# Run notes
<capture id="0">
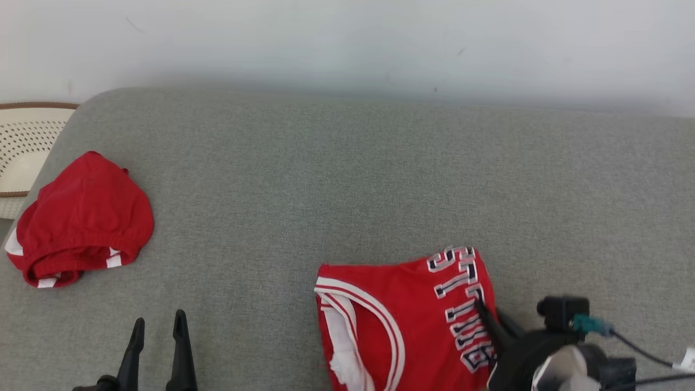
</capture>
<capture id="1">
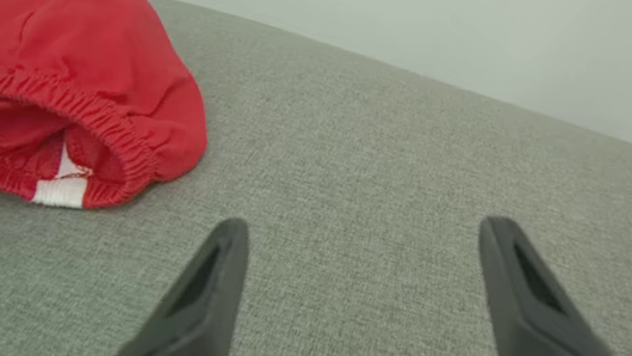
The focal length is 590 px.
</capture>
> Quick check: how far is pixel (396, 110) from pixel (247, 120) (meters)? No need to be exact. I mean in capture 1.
0.10 meters
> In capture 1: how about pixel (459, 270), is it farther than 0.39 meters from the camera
nope
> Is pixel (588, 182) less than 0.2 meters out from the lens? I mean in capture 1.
nope
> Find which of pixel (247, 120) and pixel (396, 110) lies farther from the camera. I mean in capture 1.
pixel (396, 110)
